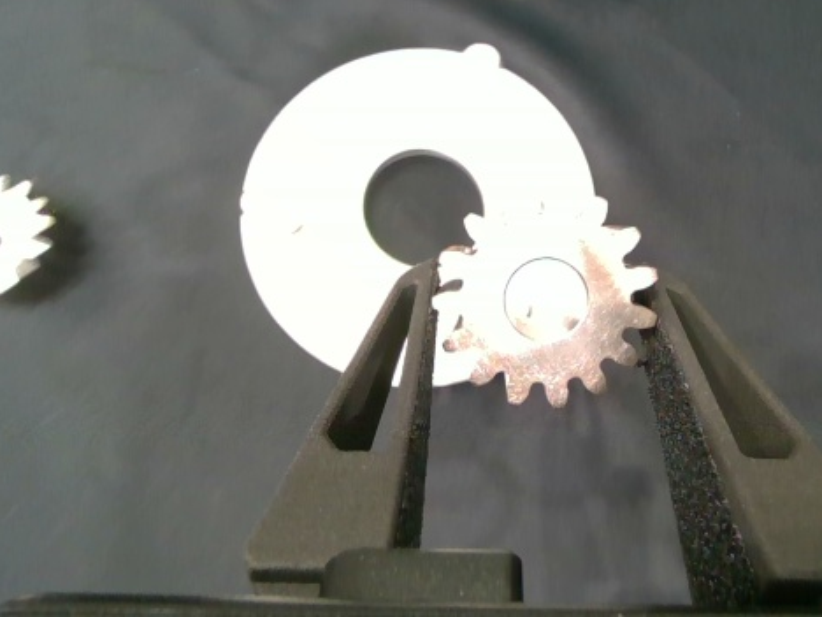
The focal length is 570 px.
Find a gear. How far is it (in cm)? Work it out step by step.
Pixel: (541, 301)
Endpoints: (535, 216), (561, 404)
Span in the image = √((561 − 535)² + (404 − 216)²) = 190 px
True span ≈ 3.6 cm
Distance from the camera = focal length × true span ÷ span in the image = 570 × 3.6 ÷ 190 = 10.8 cm
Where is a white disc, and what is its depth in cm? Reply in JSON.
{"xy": [404, 104], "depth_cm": 23.3}
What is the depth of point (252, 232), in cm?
21.9
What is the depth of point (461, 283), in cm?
11.7
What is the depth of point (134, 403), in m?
0.213
